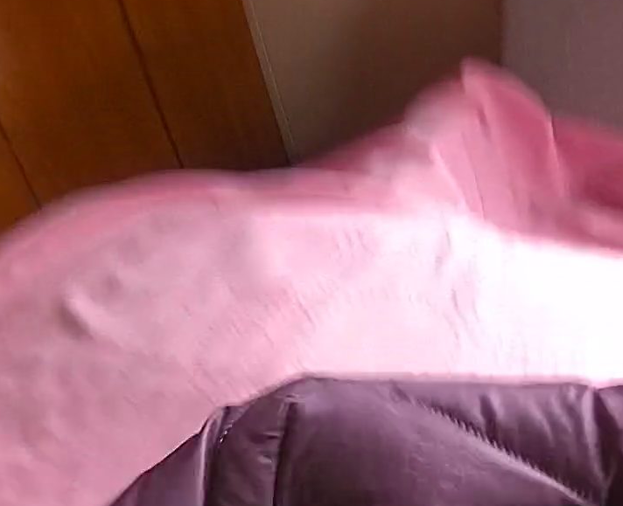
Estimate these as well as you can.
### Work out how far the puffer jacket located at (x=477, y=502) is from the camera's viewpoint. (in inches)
3.8

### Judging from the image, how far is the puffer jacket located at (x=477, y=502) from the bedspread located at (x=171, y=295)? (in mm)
399

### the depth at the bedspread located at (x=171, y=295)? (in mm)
463

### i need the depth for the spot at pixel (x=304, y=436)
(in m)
0.114

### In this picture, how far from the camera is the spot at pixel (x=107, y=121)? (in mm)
1175

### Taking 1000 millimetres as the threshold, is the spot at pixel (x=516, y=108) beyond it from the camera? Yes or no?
No.

